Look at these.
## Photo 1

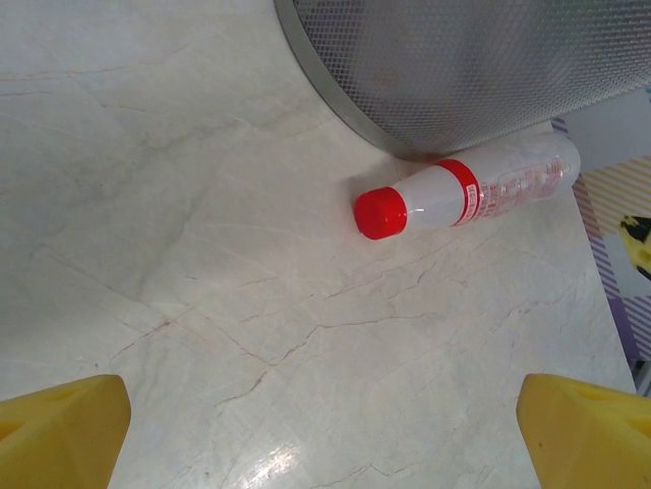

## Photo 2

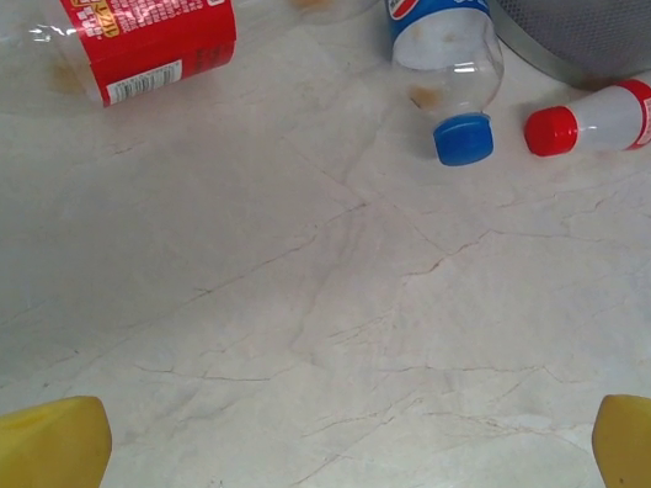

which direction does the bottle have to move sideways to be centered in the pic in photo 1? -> left
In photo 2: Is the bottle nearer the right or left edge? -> right
